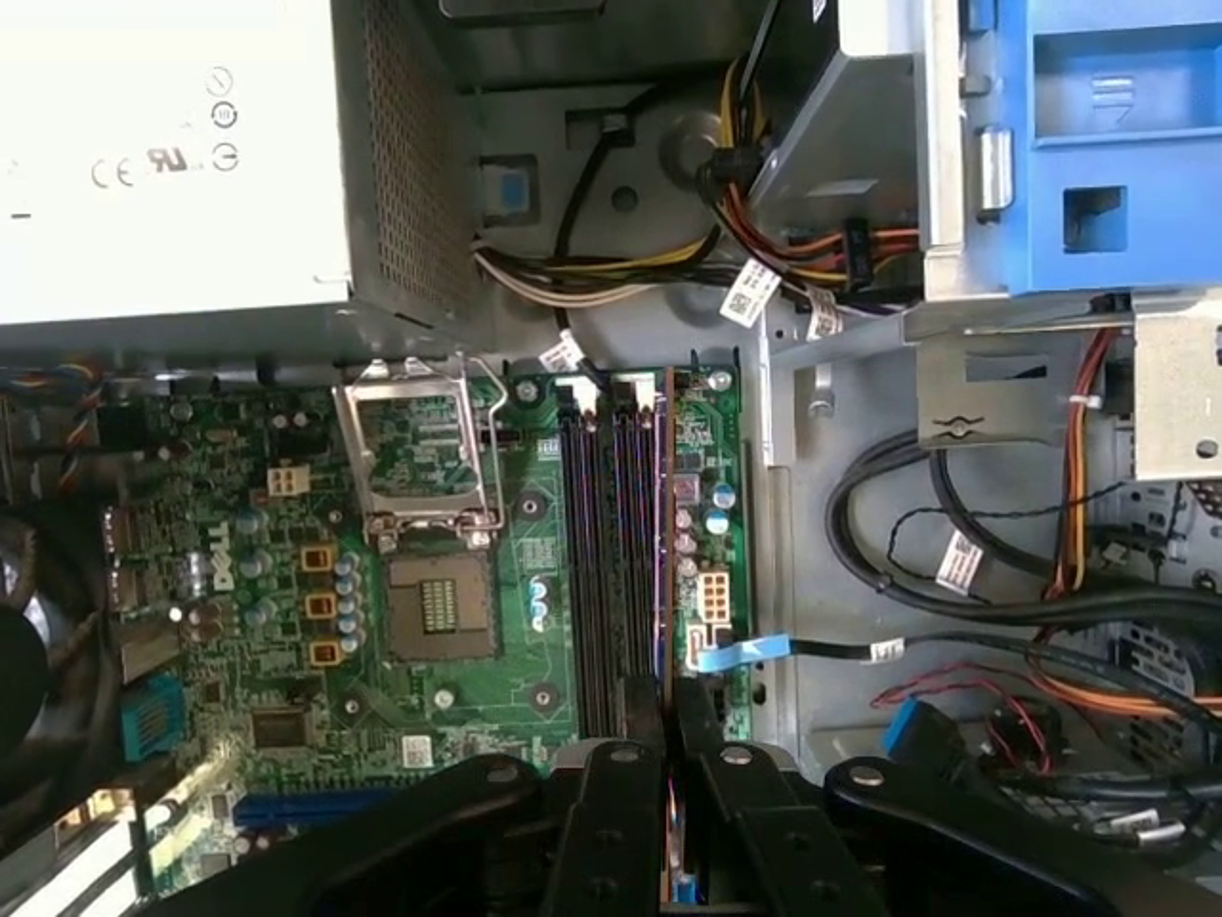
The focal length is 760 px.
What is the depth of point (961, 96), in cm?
13.3
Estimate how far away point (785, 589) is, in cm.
30.5
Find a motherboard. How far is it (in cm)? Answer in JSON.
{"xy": [413, 581], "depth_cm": 28.9}
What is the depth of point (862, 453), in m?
0.29
